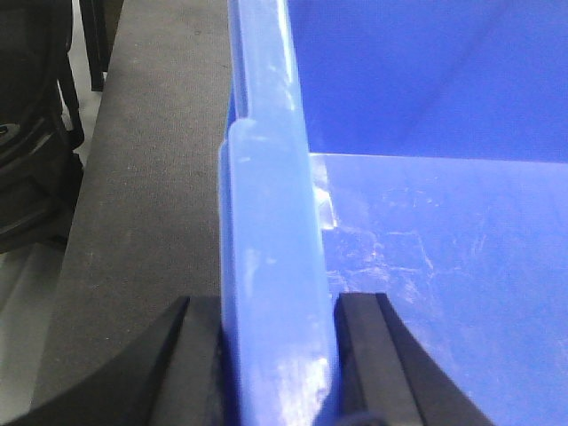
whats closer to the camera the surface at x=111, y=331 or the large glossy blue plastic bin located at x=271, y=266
the large glossy blue plastic bin located at x=271, y=266
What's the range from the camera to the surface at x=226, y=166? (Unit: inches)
3.8 inches
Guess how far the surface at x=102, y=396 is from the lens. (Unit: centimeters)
6.7 centimeters
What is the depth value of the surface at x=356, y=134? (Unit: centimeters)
31.9 centimeters
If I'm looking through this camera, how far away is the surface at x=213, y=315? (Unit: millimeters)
92 millimeters
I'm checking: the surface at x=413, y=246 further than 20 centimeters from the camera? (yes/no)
yes
